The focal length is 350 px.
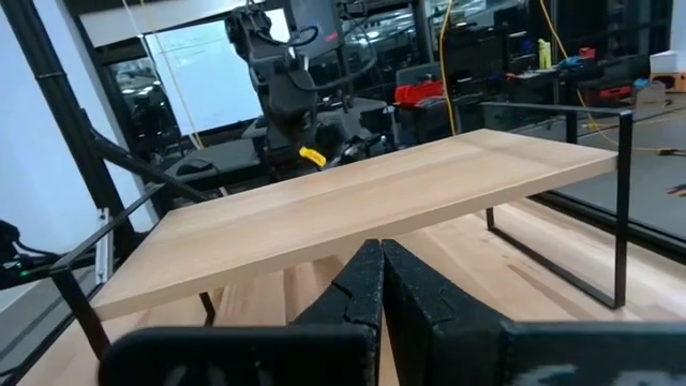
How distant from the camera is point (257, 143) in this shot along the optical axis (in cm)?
102.7

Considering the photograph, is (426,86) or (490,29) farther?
(426,86)

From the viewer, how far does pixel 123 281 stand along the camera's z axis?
0.245 m

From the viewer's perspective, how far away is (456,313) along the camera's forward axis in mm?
61

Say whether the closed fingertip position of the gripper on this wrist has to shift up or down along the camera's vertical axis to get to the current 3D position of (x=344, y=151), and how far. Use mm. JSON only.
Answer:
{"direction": "up", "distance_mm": 83}

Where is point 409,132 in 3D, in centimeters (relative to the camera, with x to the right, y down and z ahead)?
(51.4, -52.2, 296.5)

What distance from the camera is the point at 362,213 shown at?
0.271 m

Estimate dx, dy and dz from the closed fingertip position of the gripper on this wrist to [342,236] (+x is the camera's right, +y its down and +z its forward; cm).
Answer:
(-1.6, 1.1, 13.4)

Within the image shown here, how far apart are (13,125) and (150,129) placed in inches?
35.93

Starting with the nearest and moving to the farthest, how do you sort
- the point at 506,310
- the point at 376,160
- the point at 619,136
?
1. the point at 619,136
2. the point at 506,310
3. the point at 376,160

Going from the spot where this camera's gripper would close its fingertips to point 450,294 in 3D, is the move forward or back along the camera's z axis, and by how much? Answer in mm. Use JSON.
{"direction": "back", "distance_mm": 41}

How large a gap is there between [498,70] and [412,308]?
244.7 cm

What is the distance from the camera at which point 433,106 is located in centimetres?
234.3

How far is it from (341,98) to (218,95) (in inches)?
78.10

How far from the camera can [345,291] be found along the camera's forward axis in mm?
70

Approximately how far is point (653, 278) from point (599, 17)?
4.119 m

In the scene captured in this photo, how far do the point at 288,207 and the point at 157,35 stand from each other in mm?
2974

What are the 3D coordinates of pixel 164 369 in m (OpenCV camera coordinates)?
(-0.019, 0.018, 0.036)

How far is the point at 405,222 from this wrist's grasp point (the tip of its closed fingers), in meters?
0.145

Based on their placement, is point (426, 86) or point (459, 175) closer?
point (459, 175)

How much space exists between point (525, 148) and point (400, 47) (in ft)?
10.941

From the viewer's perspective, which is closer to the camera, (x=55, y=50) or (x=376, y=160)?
(x=376, y=160)

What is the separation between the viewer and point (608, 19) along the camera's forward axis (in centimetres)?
336.6

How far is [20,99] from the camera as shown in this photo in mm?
2270

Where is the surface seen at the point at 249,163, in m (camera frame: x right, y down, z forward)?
(-0.294, -0.088, 1.015)

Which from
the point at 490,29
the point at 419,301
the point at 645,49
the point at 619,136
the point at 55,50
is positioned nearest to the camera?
the point at 419,301

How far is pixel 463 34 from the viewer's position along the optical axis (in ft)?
6.897
